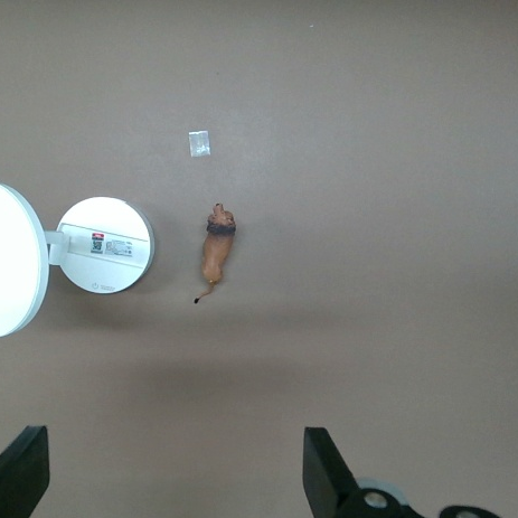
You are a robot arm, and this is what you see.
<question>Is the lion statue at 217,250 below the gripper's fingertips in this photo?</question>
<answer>no</answer>
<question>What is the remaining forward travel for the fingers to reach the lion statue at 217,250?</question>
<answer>343 millimetres</answer>
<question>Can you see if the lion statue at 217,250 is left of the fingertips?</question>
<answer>no</answer>
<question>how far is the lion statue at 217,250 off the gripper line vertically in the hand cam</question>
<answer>up by 59 millimetres</answer>
